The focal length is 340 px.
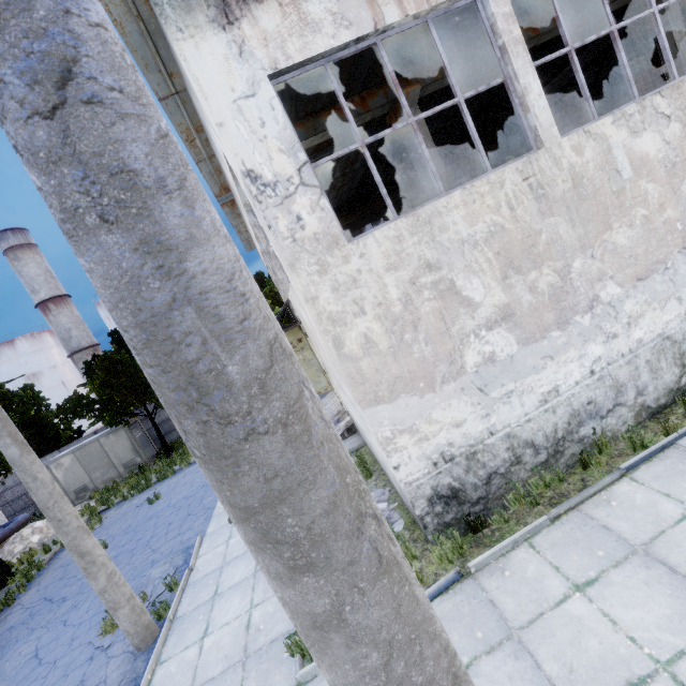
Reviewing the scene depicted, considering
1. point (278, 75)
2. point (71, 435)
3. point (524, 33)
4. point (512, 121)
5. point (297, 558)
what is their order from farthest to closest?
point (71, 435) → point (512, 121) → point (524, 33) → point (278, 75) → point (297, 558)

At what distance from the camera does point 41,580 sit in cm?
1352

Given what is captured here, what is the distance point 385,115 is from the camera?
13539 mm

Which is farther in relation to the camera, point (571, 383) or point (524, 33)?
point (524, 33)

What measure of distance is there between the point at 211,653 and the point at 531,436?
7009 millimetres

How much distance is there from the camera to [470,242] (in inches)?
223

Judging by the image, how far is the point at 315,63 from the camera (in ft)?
17.1

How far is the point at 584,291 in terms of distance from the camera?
6066 millimetres

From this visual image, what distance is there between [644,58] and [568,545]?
33601 mm

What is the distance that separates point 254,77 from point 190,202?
544cm

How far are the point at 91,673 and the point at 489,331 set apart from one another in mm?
10721

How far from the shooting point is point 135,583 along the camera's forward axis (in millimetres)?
9867

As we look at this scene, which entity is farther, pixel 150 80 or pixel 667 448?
pixel 150 80

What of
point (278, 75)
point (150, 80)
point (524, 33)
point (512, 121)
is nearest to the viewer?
point (278, 75)

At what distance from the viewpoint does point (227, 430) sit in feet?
2.70

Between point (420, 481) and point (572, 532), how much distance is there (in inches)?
90.8

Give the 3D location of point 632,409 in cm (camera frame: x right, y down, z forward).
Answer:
(543, 125, 642)

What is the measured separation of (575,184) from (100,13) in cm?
708

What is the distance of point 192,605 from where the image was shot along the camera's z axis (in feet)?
25.6

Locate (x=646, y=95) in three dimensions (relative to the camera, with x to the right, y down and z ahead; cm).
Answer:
(546, -444, 616)

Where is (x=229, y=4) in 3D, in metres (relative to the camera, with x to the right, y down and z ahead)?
(-1.59, -4.74, 4.81)

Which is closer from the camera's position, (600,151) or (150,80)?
(600,151)

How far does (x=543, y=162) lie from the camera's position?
5.76 metres
